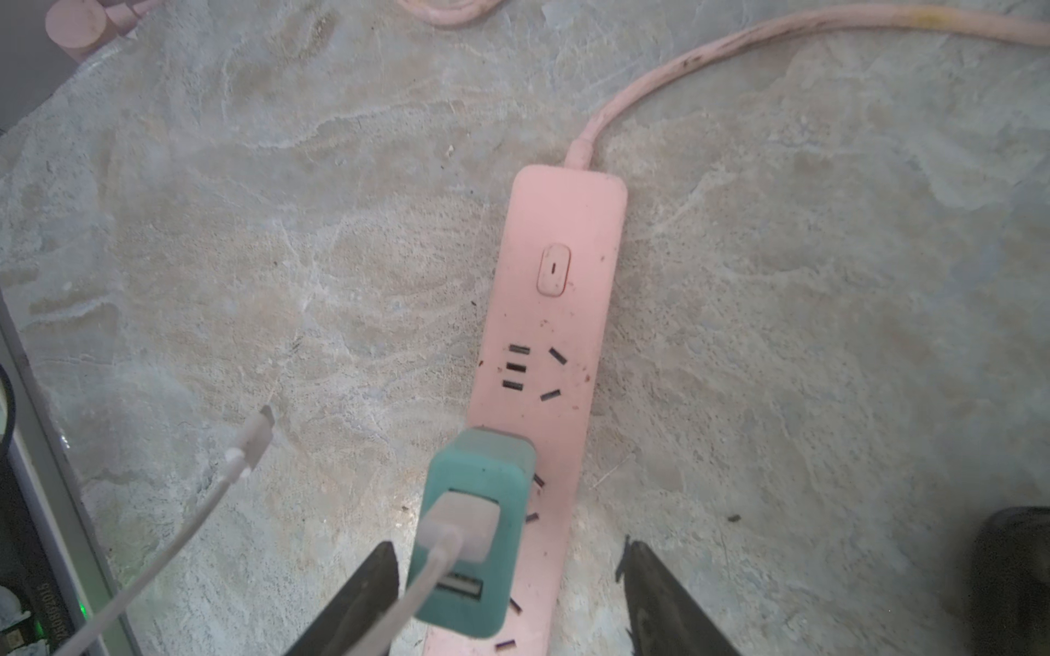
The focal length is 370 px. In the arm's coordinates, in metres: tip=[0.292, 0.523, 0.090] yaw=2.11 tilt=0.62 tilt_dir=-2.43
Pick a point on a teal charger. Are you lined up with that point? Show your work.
Teal charger: pixel (483, 472)
Where the gripper would land if lowered straight down: (511, 557)
Gap right in the picture ≈ -0.007 m
Gap up in the picture ≈ 0.021 m
Picture right, in the arm's axes = (cos(yaw), sin(yaw)) = (cos(2.11), sin(2.11)) = (-0.513, 0.858)
Picture up, in the arm's axes = (-sin(yaw), cos(yaw)) = (-0.858, -0.513)
Move = gap right × picture right + gap up × picture up = -0.007 × (-0.513, 0.858) + 0.021 × (-0.858, -0.513) = (-0.014, -0.017) m
Target = tip + move = (0.292, 0.523) + (-0.014, -0.017) = (0.278, 0.506) m
Distance to move = √((-0.014)² + (-0.017)²) = 0.022 m
Lined up (within 0.02 m)? 0.022 ≥ 0.02, so no
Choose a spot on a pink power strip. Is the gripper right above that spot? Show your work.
Pink power strip: pixel (557, 227)
Where the gripper would land if lowered straight down: (511, 557)
Gap right in the picture ≈ 0.012 m
Gap up in the picture ≈ 0.099 m
Picture right, in the arm's axes = (cos(yaw), sin(yaw)) = (cos(2.11), sin(2.11)) = (-0.513, 0.858)
Picture up, in the arm's axes = (-sin(yaw), cos(yaw)) = (-0.858, -0.513)
Move = gap right × picture right + gap up × picture up = 0.012 × (-0.513, 0.858) + 0.099 × (-0.858, -0.513) = (-0.091, -0.040) m
Target = tip + move = (0.292, 0.523) + (-0.091, -0.040) = (0.201, 0.483) m
Distance to move = √((-0.091)² + (-0.040)²) = 0.099 m
Lined up (within 0.02 m)? 0.099 ≥ 0.02, so no
